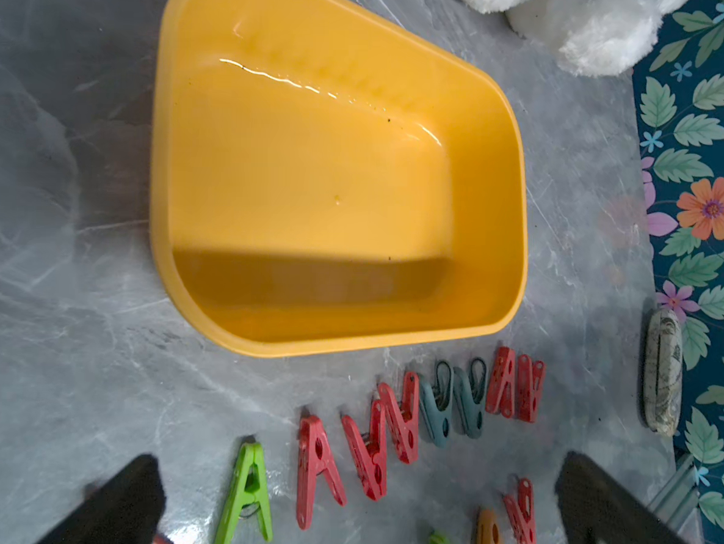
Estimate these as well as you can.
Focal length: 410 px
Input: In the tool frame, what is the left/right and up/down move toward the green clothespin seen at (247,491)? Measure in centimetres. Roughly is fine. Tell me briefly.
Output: About 7 centimetres to the left and 12 centimetres down.
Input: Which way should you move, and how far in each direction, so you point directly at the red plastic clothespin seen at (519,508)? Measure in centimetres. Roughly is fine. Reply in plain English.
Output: 13 centimetres to the right and 27 centimetres down, then it's aligned.
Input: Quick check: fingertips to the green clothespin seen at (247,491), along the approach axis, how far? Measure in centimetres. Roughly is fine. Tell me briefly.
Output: Close to 8 centimetres.
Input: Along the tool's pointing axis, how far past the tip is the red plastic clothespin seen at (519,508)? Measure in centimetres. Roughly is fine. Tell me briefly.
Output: I'd say 16 centimetres.
